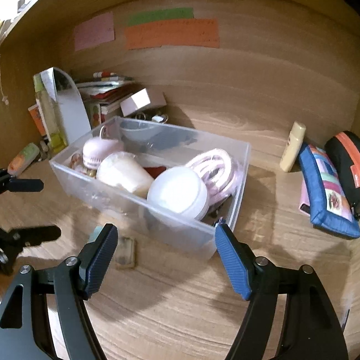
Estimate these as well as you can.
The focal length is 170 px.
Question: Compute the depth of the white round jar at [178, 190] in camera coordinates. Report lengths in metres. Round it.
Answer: About 0.17 m

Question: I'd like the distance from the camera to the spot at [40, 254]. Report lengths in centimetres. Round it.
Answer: About 17 cm

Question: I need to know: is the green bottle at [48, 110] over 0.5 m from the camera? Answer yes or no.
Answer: No

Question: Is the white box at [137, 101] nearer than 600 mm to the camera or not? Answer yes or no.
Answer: Yes

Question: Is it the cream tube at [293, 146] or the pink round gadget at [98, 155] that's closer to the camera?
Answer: The pink round gadget

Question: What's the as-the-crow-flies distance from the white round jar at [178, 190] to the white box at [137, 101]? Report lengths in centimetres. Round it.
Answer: About 23 cm

